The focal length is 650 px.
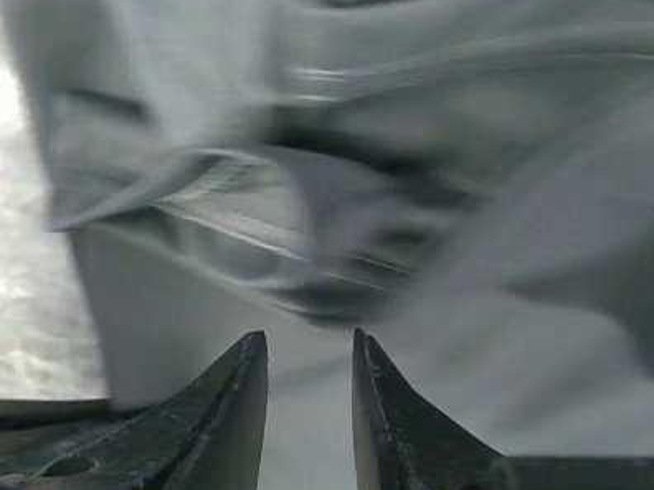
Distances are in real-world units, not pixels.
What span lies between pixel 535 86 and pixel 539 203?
0.102 ft

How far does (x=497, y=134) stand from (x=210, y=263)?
99mm

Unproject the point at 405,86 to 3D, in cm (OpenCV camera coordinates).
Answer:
(1.8, -3.7, 15.4)

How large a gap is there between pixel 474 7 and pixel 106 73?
4.28 inches

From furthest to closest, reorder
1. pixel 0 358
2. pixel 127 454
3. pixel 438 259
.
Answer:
1. pixel 0 358
2. pixel 438 259
3. pixel 127 454

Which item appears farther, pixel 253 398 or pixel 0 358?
pixel 0 358

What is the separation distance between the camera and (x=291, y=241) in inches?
7.41

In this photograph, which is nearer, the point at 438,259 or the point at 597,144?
the point at 597,144

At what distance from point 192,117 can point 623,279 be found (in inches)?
4.72

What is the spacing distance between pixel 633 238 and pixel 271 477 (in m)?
0.171

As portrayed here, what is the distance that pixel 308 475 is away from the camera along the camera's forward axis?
0.256 m

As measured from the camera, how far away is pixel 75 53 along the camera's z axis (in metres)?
0.195

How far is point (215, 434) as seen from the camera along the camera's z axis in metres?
0.089

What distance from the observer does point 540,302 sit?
0.597ft

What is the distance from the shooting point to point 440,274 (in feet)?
0.595

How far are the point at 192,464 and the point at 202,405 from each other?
0.075 ft

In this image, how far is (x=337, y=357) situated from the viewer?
8.58 inches

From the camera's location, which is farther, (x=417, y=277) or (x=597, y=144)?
(x=417, y=277)

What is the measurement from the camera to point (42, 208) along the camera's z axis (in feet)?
0.788

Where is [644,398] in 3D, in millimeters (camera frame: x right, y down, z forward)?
(91, 44, 182)

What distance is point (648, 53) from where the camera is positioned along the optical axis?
0.460 ft

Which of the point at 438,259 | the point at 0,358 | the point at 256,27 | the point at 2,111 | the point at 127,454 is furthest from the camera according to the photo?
the point at 0,358

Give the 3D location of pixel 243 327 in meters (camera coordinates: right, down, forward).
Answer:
(-0.029, 0.029, 0.228)
